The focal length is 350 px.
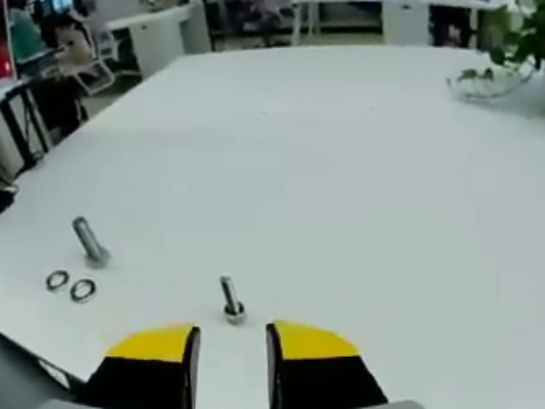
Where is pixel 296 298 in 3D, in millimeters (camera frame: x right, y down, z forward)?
(26, 95, 345)

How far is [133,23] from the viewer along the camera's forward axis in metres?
3.320

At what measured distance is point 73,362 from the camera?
11.29 inches

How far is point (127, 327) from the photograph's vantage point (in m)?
0.324

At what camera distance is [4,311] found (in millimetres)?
333

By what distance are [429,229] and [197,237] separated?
0.289m

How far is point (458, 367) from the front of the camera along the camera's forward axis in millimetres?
256

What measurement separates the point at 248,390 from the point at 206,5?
4.387 m

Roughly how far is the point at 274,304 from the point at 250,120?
1.487 feet

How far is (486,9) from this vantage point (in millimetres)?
2399

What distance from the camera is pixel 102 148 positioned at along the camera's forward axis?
2.230 feet

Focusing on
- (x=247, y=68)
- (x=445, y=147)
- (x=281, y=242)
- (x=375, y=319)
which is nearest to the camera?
(x=375, y=319)

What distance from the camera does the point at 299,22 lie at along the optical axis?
309.8cm

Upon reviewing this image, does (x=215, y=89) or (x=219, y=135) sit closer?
(x=219, y=135)

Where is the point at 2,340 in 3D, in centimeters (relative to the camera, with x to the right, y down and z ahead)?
(-31.4, 17.7, 30.2)

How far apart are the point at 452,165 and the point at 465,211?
0.110m

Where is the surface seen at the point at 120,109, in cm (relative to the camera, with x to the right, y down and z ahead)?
(-42.0, -26.4, 87.8)

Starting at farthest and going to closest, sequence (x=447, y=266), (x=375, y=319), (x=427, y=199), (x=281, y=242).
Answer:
(x=427, y=199) → (x=281, y=242) → (x=447, y=266) → (x=375, y=319)

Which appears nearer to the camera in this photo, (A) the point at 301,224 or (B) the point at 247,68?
(A) the point at 301,224

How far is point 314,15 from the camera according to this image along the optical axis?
445.0 centimetres

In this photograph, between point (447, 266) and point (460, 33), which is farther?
point (460, 33)

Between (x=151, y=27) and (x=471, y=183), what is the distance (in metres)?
3.796

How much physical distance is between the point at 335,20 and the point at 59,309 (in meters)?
5.359
